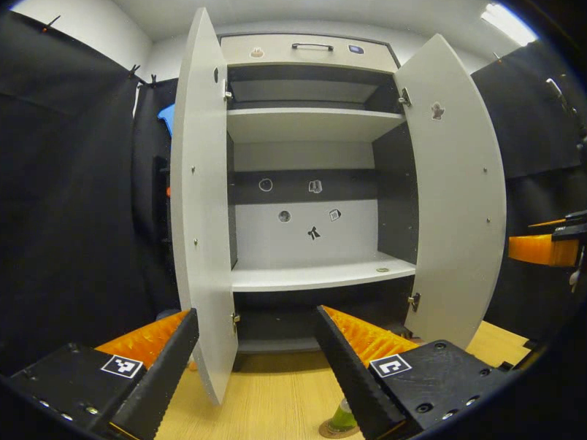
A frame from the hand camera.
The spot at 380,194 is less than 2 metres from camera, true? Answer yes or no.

yes

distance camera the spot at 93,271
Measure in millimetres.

About 601 millimetres.

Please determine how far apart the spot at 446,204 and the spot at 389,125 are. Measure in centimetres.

Straight line: 30.8 centimetres.

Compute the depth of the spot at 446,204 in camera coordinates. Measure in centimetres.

The camera is 40.6 centimetres from the spot at 446,204.

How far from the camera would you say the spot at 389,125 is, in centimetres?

That's 56.7 centimetres.

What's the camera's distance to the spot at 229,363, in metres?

I'd estimate 0.359 metres.

